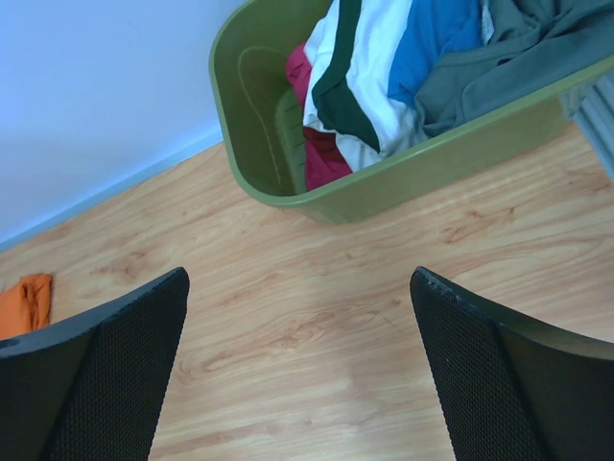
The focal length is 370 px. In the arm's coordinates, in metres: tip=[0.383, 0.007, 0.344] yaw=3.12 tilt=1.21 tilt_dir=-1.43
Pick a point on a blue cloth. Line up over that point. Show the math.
Blue cloth: pixel (442, 26)
Going straight down, the gripper lands at: (411, 324)
Offset right in the picture ≈ 0.074 m
Offset up in the picture ≈ 0.280 m
Picture right, in the arm's axes = (cos(yaw), sin(yaw)) = (cos(3.12), sin(3.12)) = (-1.000, 0.022)
Picture up, in the arm's axes = (-sin(yaw), cos(yaw)) = (-0.022, -1.000)
Move = offset right × picture right + offset up × picture up = 0.074 × (-1.000, 0.022) + 0.280 × (-0.022, -1.000) = (-0.080, -0.278) m
Target = tip + move = (0.383, 0.007) + (-0.080, -0.278) = (0.303, -0.271) m
Length of the move = √((-0.080)² + (-0.278)²) = 0.289 m
Lined up already (within 0.02 m)? 0.289 ≥ 0.02, so no
